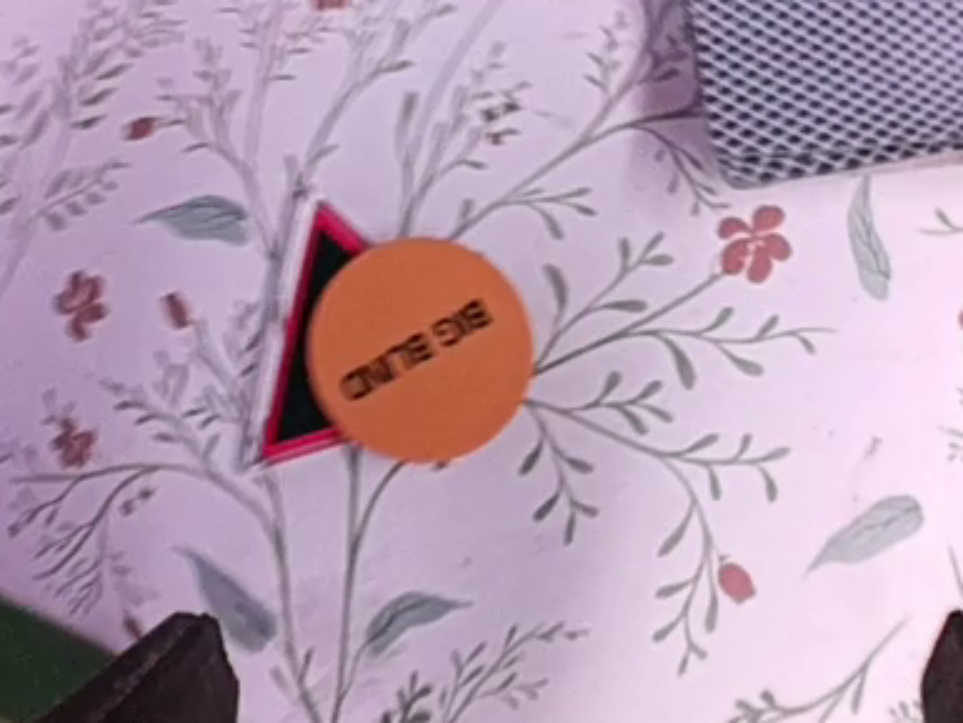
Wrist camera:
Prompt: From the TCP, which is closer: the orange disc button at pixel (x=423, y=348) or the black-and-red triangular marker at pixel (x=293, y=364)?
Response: The orange disc button.

